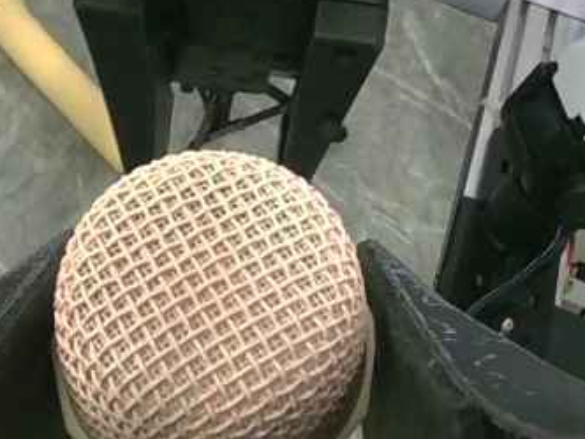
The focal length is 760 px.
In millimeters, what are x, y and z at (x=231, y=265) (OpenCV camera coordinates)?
(-8, 6, 103)

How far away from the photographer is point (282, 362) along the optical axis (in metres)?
0.101

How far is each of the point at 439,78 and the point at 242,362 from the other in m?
0.610

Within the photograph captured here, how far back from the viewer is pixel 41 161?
541 mm

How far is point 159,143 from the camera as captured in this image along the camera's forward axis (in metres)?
0.263

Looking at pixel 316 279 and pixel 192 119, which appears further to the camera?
pixel 192 119

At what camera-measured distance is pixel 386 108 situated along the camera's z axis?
64.2cm

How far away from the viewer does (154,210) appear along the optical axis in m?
0.106

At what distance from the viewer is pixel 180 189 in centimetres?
10.6

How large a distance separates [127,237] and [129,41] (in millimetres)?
133

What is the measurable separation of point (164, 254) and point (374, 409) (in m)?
0.049

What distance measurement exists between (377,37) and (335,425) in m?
0.139

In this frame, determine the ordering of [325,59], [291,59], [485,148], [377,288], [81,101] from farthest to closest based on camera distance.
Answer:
[485,148] → [81,101] → [291,59] → [325,59] → [377,288]

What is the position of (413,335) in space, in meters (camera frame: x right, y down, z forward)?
(0.015, 0.015, 0.100)

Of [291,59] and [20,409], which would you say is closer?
[20,409]

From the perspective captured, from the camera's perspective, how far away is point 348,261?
0.111 m

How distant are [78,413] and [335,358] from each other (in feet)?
0.119

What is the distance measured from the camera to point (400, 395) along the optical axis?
4.17 inches

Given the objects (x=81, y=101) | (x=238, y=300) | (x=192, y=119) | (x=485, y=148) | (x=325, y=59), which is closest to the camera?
(x=238, y=300)

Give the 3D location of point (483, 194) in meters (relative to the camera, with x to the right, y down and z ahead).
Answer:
(0.147, -0.020, 0.596)

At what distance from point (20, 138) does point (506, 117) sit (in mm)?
344

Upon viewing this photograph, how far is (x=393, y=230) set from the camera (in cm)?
57.4

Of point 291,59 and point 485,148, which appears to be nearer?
point 291,59
